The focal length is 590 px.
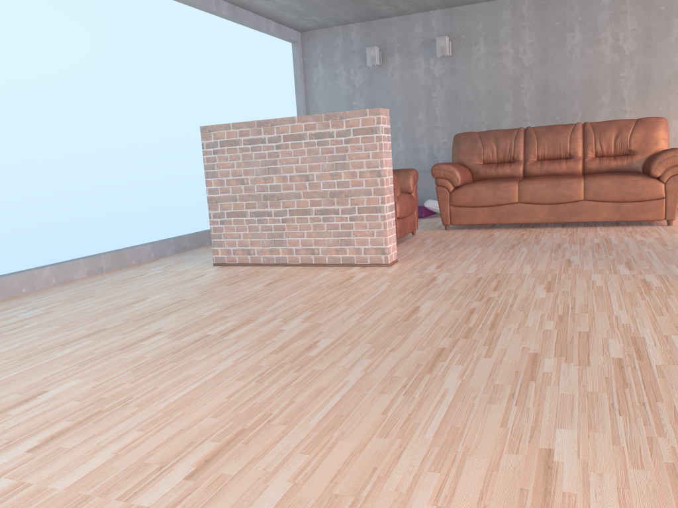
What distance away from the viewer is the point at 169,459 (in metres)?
1.49

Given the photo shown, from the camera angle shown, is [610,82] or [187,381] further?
[610,82]

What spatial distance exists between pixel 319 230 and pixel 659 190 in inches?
118

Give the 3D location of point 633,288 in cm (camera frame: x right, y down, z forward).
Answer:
(147, 17, 293)

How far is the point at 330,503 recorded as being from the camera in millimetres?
1248

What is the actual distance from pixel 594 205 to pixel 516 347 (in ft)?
11.6

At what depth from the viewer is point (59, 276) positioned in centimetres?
418

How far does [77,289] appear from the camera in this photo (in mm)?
3924

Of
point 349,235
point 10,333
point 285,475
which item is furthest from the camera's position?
point 349,235

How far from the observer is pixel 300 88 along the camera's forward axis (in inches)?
308

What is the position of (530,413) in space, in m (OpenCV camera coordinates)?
(0.53, 0.44, 1.62)

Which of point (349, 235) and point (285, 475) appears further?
point (349, 235)

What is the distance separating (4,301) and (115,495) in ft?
9.25

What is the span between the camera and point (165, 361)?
7.48 feet

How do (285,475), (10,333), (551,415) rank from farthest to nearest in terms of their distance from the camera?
(10,333) > (551,415) > (285,475)

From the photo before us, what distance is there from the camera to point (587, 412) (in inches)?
62.9

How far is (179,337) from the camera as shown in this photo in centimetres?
261

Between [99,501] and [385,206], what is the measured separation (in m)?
2.88

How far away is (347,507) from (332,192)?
2981 mm

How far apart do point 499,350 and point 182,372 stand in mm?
1162

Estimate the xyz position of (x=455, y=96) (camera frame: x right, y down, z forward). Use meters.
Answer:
(1.42, -1.92, 7.19)

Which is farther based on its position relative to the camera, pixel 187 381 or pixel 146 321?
pixel 146 321

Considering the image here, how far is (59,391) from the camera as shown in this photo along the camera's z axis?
2.03m
